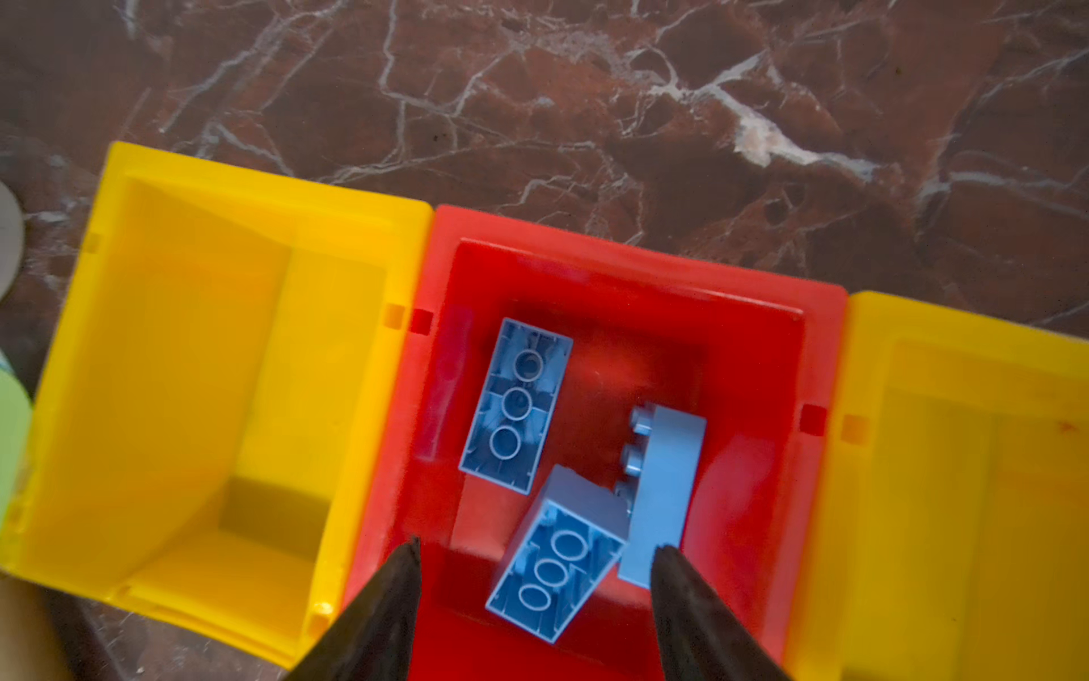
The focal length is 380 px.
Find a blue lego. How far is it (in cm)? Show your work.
Pixel: (516, 405)
Endpoints: (481, 395), (551, 416)
Apparent size = sqrt((551 - 481)^2 + (416 - 395)^2) = 73 px
Actual size: about 3.0 cm
Depth = focal length * actual size / apparent size = 380 * 3.0 / 73 = 15.6 cm
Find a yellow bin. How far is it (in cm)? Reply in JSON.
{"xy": [213, 400], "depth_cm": 18.3}
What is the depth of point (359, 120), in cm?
21.1
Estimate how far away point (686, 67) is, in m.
0.192
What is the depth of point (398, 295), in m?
0.117
